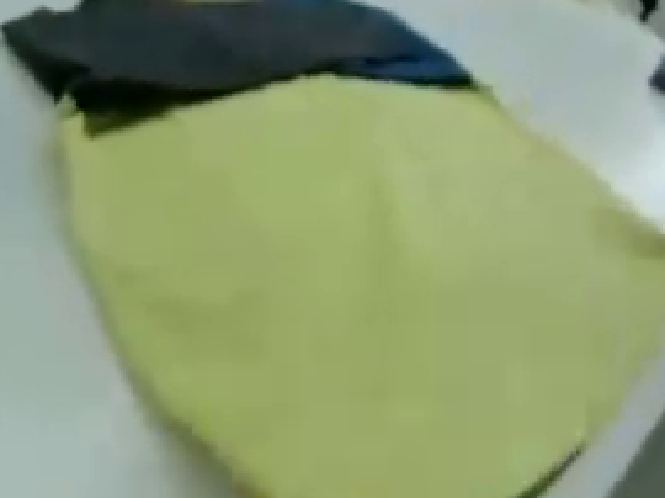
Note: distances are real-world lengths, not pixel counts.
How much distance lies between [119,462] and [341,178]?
0.612 ft

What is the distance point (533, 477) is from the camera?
0.648ft

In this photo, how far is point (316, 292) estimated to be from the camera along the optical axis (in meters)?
0.226

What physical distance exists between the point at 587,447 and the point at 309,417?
0.143 m

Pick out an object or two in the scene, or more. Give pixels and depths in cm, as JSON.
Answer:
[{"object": "yellow garment", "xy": [373, 297], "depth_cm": 23.5}]

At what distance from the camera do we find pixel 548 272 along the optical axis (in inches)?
11.44

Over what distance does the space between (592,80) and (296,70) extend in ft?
1.651

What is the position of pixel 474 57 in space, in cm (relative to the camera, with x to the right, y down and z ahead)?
(14.9, -19.8, 50.6)

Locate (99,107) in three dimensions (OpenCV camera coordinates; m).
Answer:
(-0.125, -0.079, 0.259)

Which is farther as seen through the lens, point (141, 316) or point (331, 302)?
point (331, 302)

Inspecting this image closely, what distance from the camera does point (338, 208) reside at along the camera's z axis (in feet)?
0.881

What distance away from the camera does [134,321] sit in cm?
19.0

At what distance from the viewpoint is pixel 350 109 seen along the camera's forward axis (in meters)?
0.340

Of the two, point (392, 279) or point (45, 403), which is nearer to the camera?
point (45, 403)

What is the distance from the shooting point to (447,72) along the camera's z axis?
0.417m

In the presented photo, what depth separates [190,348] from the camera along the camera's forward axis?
190 mm

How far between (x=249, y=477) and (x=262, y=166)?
0.161 m

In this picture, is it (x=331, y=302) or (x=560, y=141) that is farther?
(x=560, y=141)
